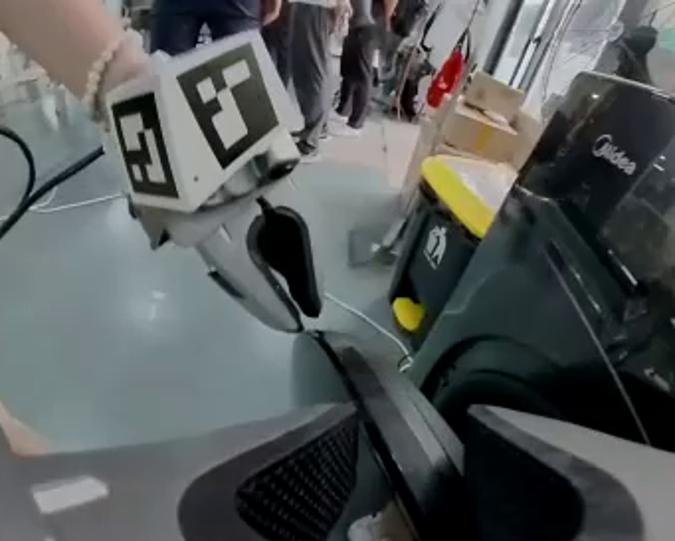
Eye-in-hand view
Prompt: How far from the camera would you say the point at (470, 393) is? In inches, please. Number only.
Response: 10.9

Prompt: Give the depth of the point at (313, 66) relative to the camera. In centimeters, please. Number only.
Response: 134.1

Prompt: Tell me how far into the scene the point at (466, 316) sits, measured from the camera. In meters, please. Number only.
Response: 0.307

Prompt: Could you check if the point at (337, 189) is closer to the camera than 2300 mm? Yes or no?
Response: yes

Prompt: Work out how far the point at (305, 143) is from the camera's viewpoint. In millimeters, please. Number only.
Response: 1620

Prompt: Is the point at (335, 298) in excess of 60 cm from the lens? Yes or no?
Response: yes

